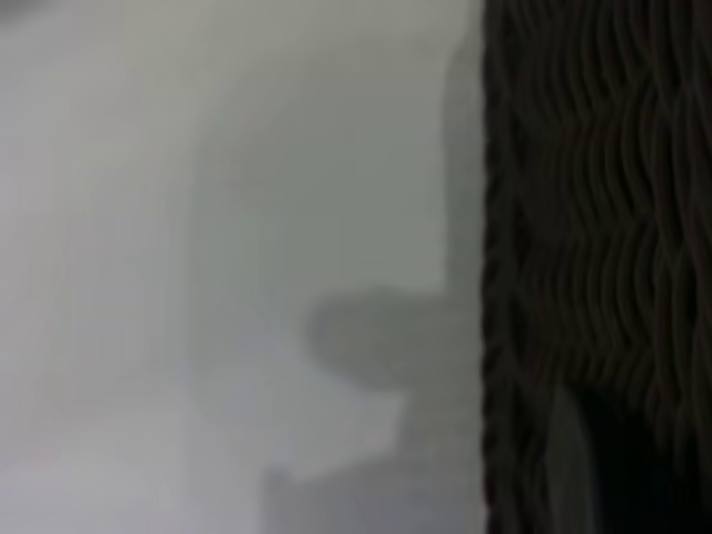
From the viewpoint of this shot, is pixel (405, 156) under 20 centimetres away? (Y/N)
N.
I'd like the distance from the camera to pixel (83, 388). No need to be exact. Spell it out.
Twenty-six centimetres.
Tell me the distance from the camera to pixel (198, 120). No need to be exact. Spell it out.
Twenty-seven centimetres.
If I'm looking through this camera, how far away is pixel (179, 237)? No need to be exact. Spell it out.
Twenty-seven centimetres.
What's the camera's distance to pixel (283, 129)? No need to be exact. Spell it out.
Twenty-seven centimetres.
What's the camera's distance to pixel (320, 513)? No need to be exact. Spell it out.
Twenty-five centimetres.
How far away from the viewer does pixel (201, 90) sit? No need to be exact. Spell it out.
Twenty-eight centimetres.
Pixel (283, 129) and pixel (179, 237): distance? No need to be exact. Spell it out.
Six centimetres.
